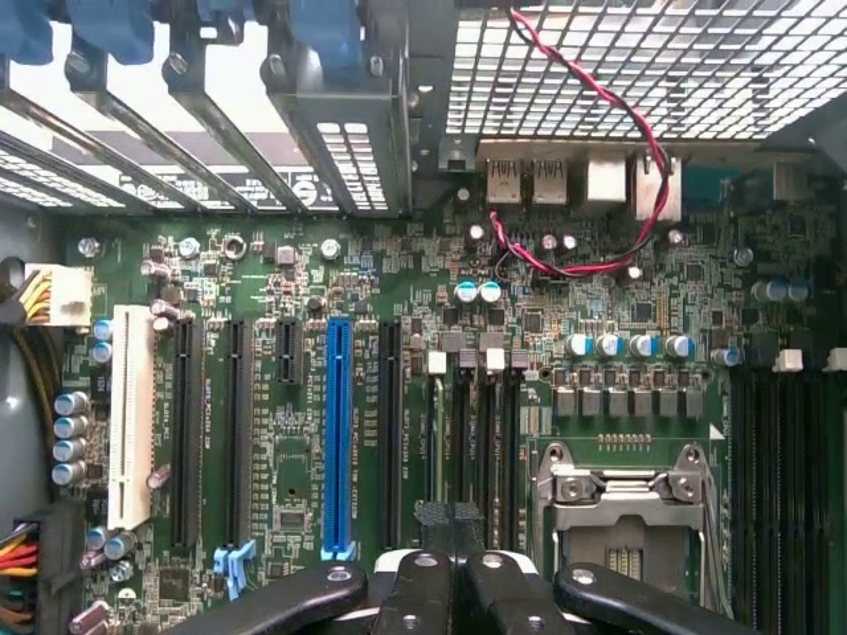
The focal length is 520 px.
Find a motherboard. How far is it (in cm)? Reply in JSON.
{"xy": [339, 376], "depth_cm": 20.6}
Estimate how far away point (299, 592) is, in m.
0.091
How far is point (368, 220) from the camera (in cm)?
21.6
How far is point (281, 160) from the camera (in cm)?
15.3
